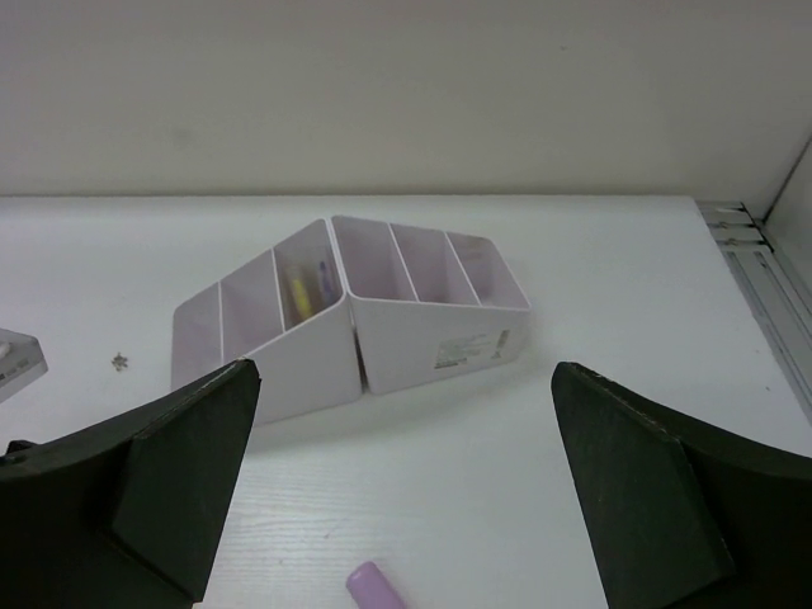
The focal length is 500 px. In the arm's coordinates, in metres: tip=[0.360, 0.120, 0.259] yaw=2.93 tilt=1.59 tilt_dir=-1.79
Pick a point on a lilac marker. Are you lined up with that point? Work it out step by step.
Lilac marker: at (371, 589)
Spot straight below the gripper: (425, 586)
Offset right in the picture ≈ -0.036 m
Offset up in the picture ≈ -0.005 m
Picture right, in the arm's axes = (cos(yaw), sin(yaw)) = (cos(2.93), sin(2.93)) = (-0.978, 0.210)
Picture up, in the arm's axes = (-sin(yaw), cos(yaw)) = (-0.210, -0.978)
Move = offset right × picture right + offset up × picture up = -0.036 × (-0.978, 0.210) + (-0.005) × (-0.210, -0.978) = (0.036, -0.003) m
New position = tip + move = (0.360, 0.120) + (0.036, -0.003) = (0.396, 0.117) m
Length of the move = √(0.036² + (-0.003)²) = 0.036 m
Lined up (within 0.02 m)? 0.036 ≥ 0.02, so no
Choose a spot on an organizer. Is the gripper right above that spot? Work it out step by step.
Organizer: at (424, 310)
Spot straight below the gripper: (425, 586)
Offset right in the picture ≈ 0.006 m
Offset up in the picture ≈ 0.159 m
Picture right, in the arm's axes = (cos(yaw), sin(yaw)) = (cos(2.93), sin(2.93)) = (-0.978, 0.210)
Picture up, in the arm's axes = (-sin(yaw), cos(yaw)) = (-0.210, -0.978)
Move = offset right × picture right + offset up × picture up = 0.006 × (-0.978, 0.210) + 0.159 × (-0.210, -0.978) = (-0.039, -0.154) m
New position = tip + move = (0.360, 0.120) + (-0.039, -0.154) = (0.321, -0.034) m
Length of the move = √((-0.039)² + (-0.154)²) = 0.159 m
Lined up (within 0.02 m)? 0.159 ≥ 0.02, so no
